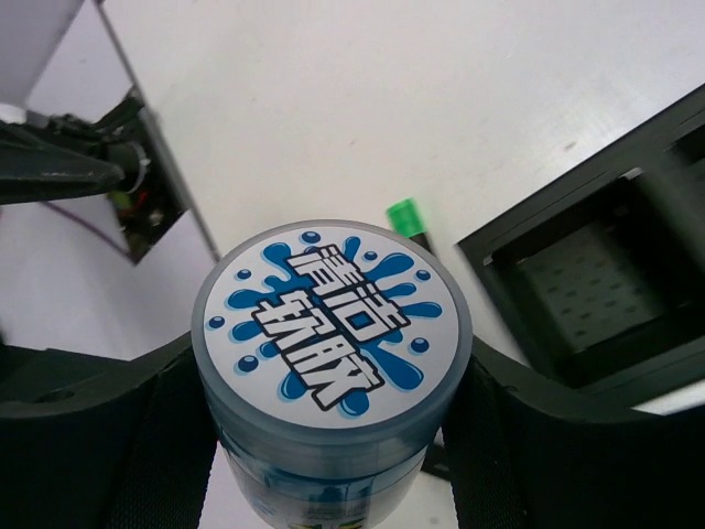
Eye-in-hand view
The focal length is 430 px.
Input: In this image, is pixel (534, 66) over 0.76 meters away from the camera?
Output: No.
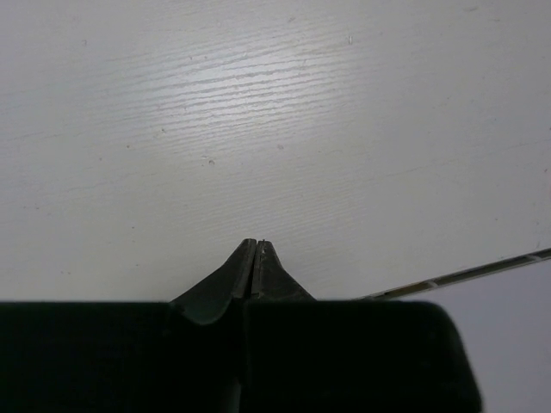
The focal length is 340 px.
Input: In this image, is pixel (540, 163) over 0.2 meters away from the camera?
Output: Yes.
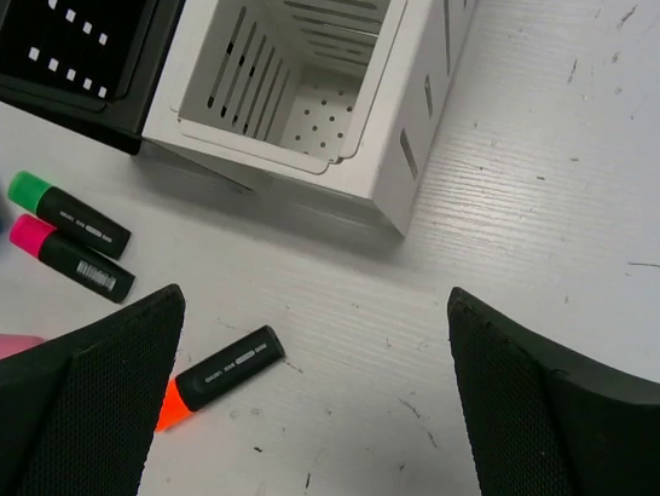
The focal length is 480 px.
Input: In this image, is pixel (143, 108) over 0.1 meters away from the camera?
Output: Yes.
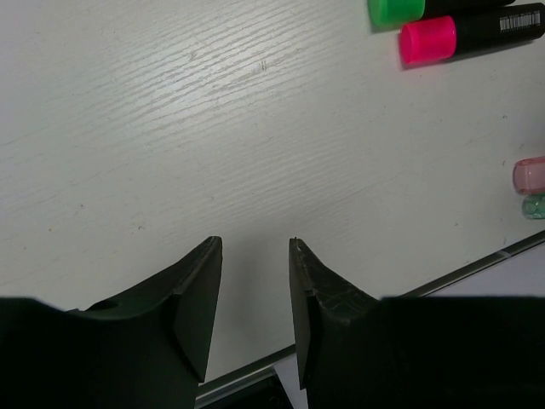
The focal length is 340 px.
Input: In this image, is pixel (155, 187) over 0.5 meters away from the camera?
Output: No.
